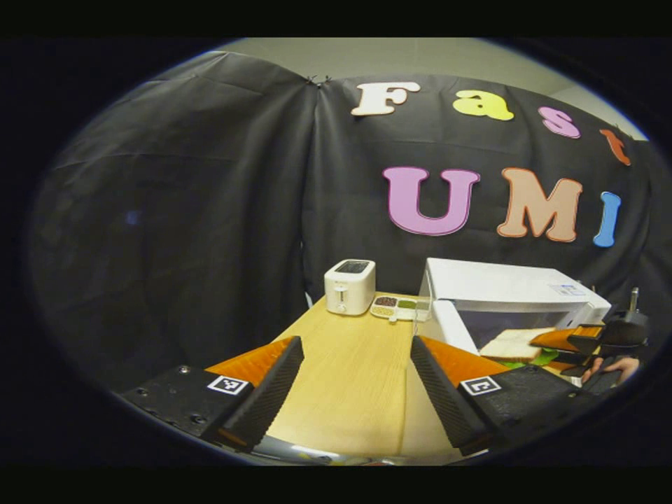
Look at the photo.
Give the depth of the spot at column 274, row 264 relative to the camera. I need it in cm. 75.5 centimeters
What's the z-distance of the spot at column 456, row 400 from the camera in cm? 6.0 centimeters
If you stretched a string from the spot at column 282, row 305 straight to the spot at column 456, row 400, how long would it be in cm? 81.3 centimeters
